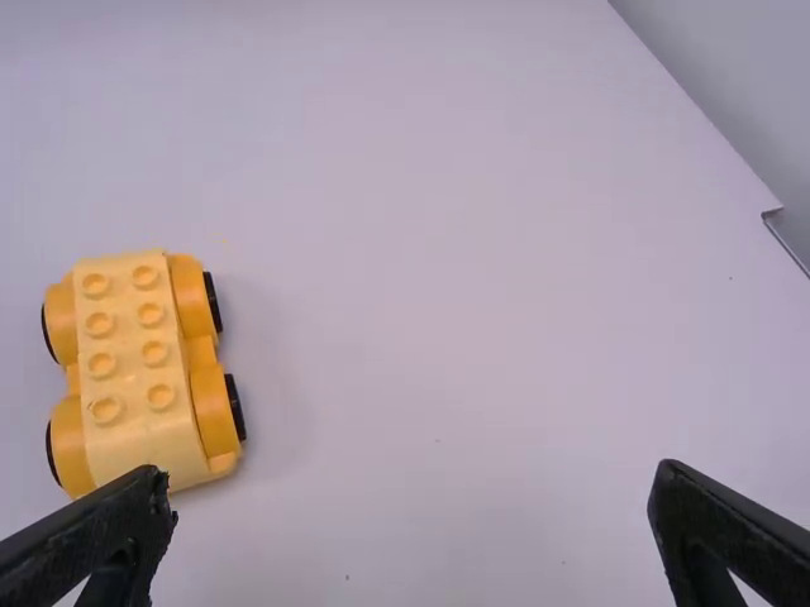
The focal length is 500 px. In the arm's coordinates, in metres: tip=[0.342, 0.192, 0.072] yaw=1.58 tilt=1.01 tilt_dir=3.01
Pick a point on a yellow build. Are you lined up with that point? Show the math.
Yellow build: pixel (130, 321)
Spot straight below the gripper: (349, 548)
Error right in the image ~ -0.083 m
Error up in the image ~ 0.066 m
Image right, in the arm's axes = (cos(yaw), sin(yaw)) = (cos(1.58), sin(1.58)) = (-0.009, 1.000)
Image up, in the arm's axes = (-sin(yaw), cos(yaw)) = (-1.000, -0.009)
Move = error right * image right + error up * image up = -0.083 * (-0.009, 1.000) + 0.066 * (-1.000, -0.009) = (-0.065, -0.084) m
Goal = tip + move = (0.342, 0.192) + (-0.065, -0.084) = (0.277, 0.108) m
Length of the move = sqrt((-0.065)**2 + (-0.084)**2) = 0.106 m
Lined up (within 0.02 m)? 0.106 >= 0.02, so no
